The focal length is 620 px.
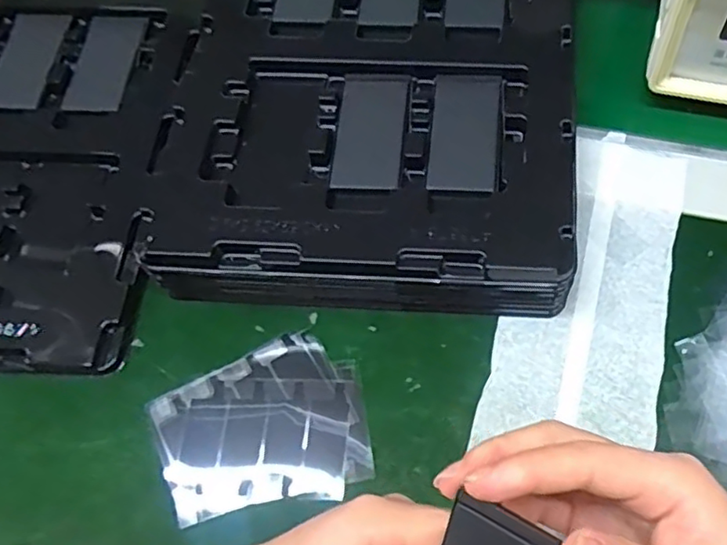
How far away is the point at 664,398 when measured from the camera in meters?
0.292

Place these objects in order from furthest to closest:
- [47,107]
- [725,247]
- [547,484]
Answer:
1. [47,107]
2. [725,247]
3. [547,484]

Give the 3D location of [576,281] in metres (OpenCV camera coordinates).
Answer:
(0.120, 0.005, 0.330)

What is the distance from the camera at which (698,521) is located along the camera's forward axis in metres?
0.177

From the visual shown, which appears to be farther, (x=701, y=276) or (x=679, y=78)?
(x=679, y=78)

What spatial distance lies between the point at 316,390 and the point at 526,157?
0.165 m

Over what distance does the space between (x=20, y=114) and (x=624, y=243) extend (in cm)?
38.9

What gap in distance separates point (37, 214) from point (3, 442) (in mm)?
138

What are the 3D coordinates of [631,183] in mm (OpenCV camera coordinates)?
(161, -53, 351)

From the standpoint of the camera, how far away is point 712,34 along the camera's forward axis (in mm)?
323

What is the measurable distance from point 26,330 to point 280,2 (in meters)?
0.239

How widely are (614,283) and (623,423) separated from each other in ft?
0.262

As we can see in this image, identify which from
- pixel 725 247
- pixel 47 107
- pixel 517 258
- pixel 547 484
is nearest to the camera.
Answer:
pixel 547 484

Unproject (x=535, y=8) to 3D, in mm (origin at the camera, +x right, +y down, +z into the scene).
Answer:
(104, -156, 366)

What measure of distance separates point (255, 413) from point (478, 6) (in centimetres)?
26.8

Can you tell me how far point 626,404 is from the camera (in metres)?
0.295

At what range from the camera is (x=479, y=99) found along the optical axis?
349 millimetres

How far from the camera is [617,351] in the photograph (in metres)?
0.308

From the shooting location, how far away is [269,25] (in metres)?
0.391

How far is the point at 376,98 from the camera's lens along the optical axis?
358 millimetres

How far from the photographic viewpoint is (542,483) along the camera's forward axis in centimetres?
18.4

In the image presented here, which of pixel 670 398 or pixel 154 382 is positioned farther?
pixel 154 382
